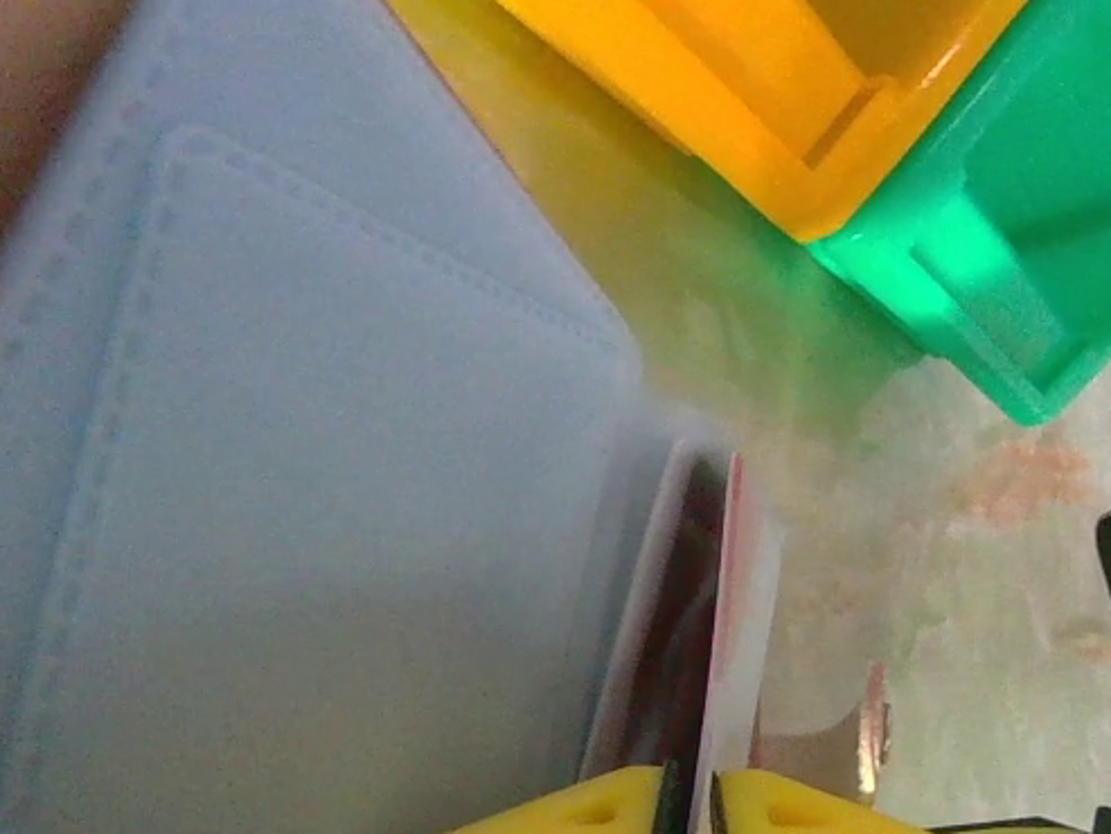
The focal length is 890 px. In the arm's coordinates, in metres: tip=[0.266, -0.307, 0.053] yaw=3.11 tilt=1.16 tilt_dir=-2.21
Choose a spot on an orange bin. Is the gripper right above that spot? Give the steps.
Orange bin: at (798, 64)
Going straight down, the gripper lands at: (458, 761)
Error right in the picture ≈ 0.019 m
Error up in the picture ≈ 0.107 m
Picture right, in the arm's axes = (cos(yaw), sin(yaw)) = (cos(3.11), sin(3.11)) = (-1.000, 0.032)
Picture up, in the arm's axes = (-sin(yaw), cos(yaw)) = (-0.032, -1.000)
Move = error right × picture right + error up × picture up = 0.019 × (-1.000, 0.032) + 0.107 × (-0.032, -1.000) = (-0.022, -0.106) m
Goal = tip + move = (0.266, -0.307) + (-0.022, -0.106) = (0.244, -0.413) m
Distance to move = √((-0.022)² + (-0.106)²) = 0.108 m
Lined up (within 0.02 m)? 0.108 ≥ 0.02, so no
